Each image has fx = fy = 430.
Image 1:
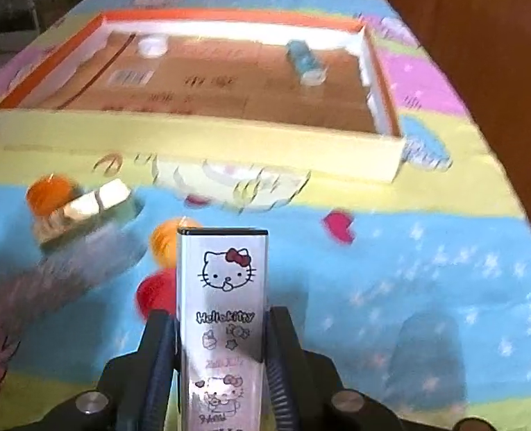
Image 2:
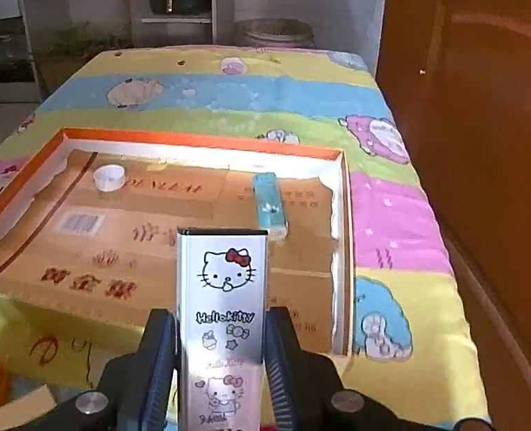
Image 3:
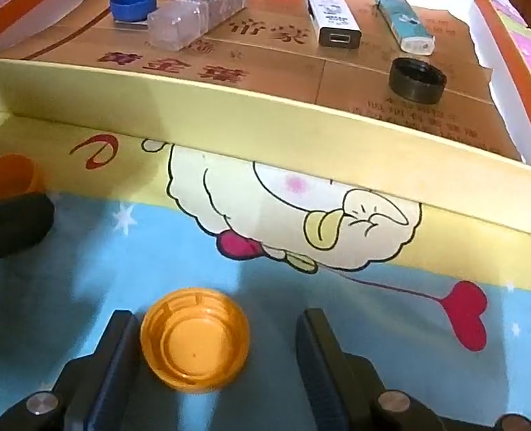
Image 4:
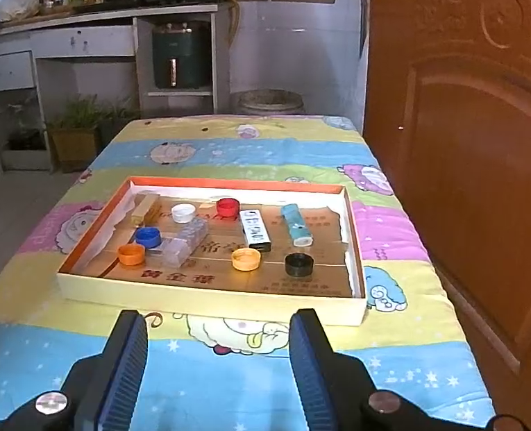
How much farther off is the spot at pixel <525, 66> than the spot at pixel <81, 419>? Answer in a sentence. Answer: The extra depth of the spot at pixel <525, 66> over the spot at pixel <81, 419> is 44.2 centimeters.
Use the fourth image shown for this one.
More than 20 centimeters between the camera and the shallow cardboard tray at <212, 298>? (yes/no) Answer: yes
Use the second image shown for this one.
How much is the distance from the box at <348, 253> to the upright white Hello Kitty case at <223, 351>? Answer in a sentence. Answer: Between the box at <348, 253> and the upright white Hello Kitty case at <223, 351>, the distance is 20.1 centimeters.
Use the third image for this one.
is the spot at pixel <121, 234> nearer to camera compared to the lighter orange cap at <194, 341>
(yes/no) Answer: no
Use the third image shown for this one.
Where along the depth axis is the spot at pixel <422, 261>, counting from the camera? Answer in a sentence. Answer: The camera sees the spot at pixel <422, 261> at a depth of 14.9 centimeters.
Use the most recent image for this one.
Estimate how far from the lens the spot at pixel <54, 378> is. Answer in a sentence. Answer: The spot at pixel <54, 378> has a depth from the camera of 31.2 centimeters.
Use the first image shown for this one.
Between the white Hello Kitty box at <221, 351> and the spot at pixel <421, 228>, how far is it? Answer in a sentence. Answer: Going straight from the spot at pixel <421, 228> to the white Hello Kitty box at <221, 351> covers 18.0 centimeters.
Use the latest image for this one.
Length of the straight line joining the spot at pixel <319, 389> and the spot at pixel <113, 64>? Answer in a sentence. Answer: The distance from the spot at pixel <319, 389> to the spot at pixel <113, 64> is 211.3 centimeters.
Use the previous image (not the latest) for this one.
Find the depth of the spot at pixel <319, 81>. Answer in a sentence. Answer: Seen from the camera, the spot at pixel <319, 81> lies at a depth of 20.1 centimeters.
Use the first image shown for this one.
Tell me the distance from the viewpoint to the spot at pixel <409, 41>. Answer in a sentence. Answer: The range from the camera to the spot at pixel <409, 41> is 48.3 centimeters.
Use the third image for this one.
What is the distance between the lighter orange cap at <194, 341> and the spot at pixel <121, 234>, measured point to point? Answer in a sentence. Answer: Between the lighter orange cap at <194, 341> and the spot at pixel <121, 234>, the distance is 4.9 centimeters.
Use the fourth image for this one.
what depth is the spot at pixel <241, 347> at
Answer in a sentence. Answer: The distance between the lens and the spot at pixel <241, 347> is 36.2 centimeters.
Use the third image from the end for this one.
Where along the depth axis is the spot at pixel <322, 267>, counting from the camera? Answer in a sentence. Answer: From the lens, the spot at pixel <322, 267> is about 32.3 centimeters away.
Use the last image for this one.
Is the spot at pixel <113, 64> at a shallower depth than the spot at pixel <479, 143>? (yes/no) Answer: no
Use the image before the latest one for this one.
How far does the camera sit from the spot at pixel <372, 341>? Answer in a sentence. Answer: From where the picture was taken, the spot at pixel <372, 341> is about 12.9 centimeters away.
